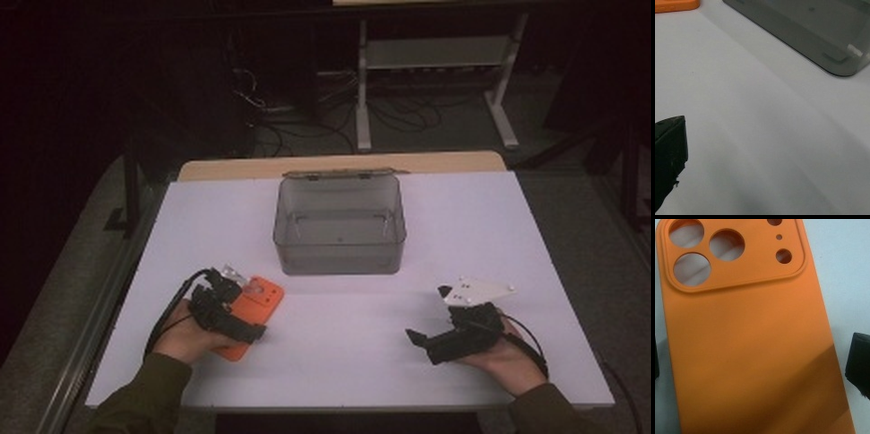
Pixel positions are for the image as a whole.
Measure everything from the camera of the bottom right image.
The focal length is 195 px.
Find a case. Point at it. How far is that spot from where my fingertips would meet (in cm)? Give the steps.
Where the fingertips would meet: at (751, 339), depth ≈ 11.4 cm
Case: at (751, 344), depth ≈ 8.7 cm
Forward = object depth - fingertip depth = 8.7 - 11.4 = -2.7 cm
Right of the fingertips ≈ -0.2 cm
Down from the fingertips ≈ 0.1 cm
Distance = √(forward² + right² + down²) = √((-2.7)² + (-0.2)² + 0.1²) = 2.7 cm
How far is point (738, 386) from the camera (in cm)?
8.4
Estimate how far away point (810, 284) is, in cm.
9.2
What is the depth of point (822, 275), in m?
0.108
